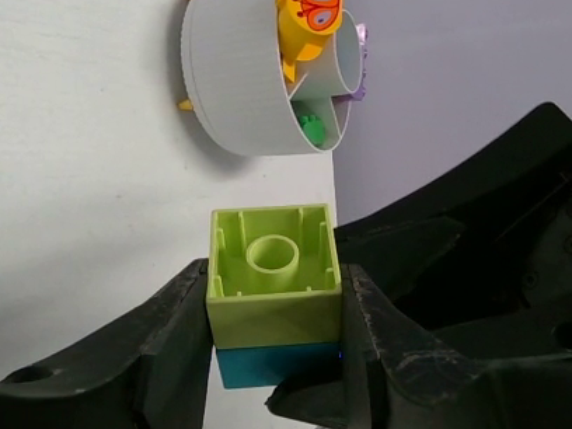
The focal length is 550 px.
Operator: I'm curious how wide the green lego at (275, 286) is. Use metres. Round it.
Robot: 0.03 m or so.
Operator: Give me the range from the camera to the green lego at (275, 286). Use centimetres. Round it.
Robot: Looks like 14 cm.
